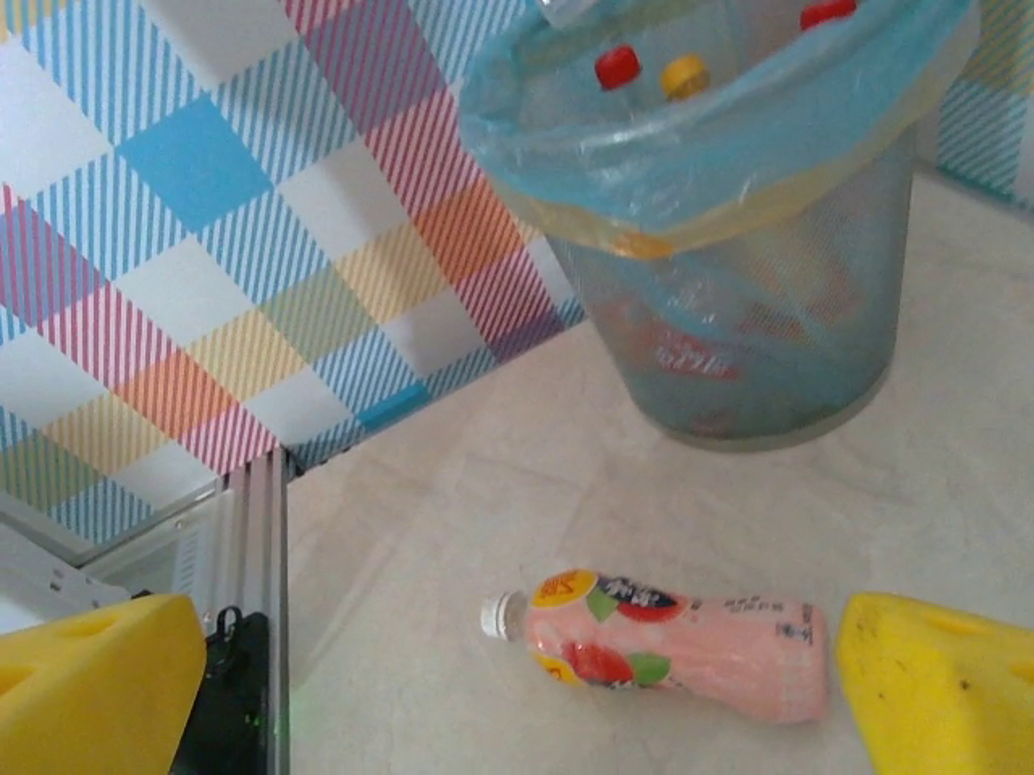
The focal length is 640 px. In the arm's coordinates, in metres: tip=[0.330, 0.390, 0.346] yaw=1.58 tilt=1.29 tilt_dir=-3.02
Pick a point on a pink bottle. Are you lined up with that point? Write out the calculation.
Pink bottle: pixel (593, 628)
Where the gripper would land, going straight down: below the picture
Offset right in the picture ≈ -0.054 m
Offset up in the picture ≈ 0.129 m
Picture right, in the arm's axes = (cos(yaw), sin(yaw)) = (cos(1.58), sin(1.58)) = (-0.009, 1.000)
Picture up, in the arm's axes = (-sin(yaw), cos(yaw)) = (-1.000, -0.009)
Move = offset right × picture right + offset up × picture up = -0.054 × (-0.009, 1.000) + 0.129 × (-1.000, -0.009) = (-0.129, -0.055) m
New position = tip + move = (0.330, 0.390) + (-0.129, -0.055) = (0.201, 0.335) m
Distance to move = √((-0.129)² + (-0.055)²) = 0.140 m
Lined up (within 0.02 m)? 0.140 ≥ 0.02, so no
